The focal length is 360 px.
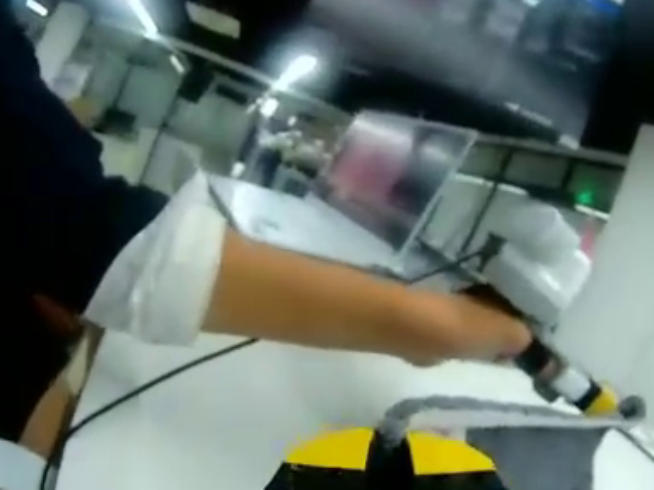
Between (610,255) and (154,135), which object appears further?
(154,135)

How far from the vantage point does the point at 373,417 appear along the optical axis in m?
0.37

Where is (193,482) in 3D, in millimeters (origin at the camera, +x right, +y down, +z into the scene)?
(-98, 159, 198)

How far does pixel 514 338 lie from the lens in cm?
23.0

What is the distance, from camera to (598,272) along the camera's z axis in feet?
6.93

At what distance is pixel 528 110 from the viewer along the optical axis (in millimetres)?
480

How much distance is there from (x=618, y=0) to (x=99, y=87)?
4.60 m

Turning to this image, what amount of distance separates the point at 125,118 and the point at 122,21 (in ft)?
4.18

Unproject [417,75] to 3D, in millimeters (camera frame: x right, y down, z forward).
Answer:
(150, -300, 575)

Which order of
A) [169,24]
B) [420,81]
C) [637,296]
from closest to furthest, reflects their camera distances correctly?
[420,81] < [637,296] < [169,24]

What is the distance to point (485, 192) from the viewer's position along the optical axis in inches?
171.61

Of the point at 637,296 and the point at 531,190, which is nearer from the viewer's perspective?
the point at 637,296

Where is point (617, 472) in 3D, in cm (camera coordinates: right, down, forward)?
(46.5, 37.6, 36.2)

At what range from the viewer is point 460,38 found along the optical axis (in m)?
0.53

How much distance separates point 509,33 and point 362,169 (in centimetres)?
38.1

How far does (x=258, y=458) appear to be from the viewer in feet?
0.81

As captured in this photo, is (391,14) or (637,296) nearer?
(391,14)

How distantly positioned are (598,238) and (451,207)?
2729 millimetres

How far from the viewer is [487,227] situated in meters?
4.20

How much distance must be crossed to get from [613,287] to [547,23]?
236.5cm

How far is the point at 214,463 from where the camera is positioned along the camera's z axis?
22.3 cm

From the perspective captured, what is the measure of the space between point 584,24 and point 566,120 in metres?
0.20

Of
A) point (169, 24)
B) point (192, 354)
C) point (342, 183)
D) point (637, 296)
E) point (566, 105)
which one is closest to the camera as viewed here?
point (192, 354)
